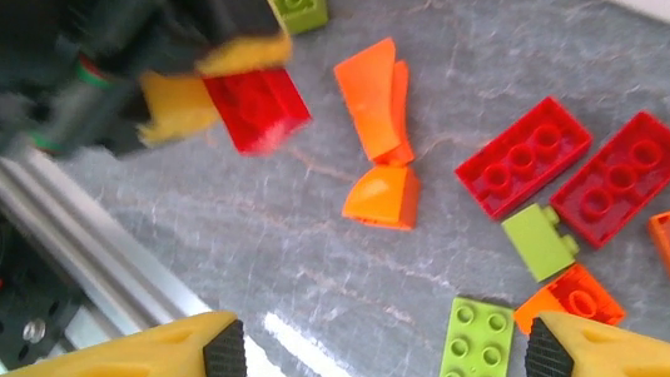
**Question:** With respect to the light green brick at pixel (x=546, y=251), does the orange block at pixel (x=385, y=194) appear down or up in the frame?
**Answer:** Up.

**Question:** Keeping the orange block at pixel (x=385, y=194) where it is, which way must the light green brick at pixel (x=546, y=251) be moved to reach it, right or left?
**Answer:** Left.

**Question:** If we drive the gripper forward 0.3m, do the fingertips go past the point where they'd be even with the light green brick at pixel (x=546, y=251)?
**Answer:** Yep.

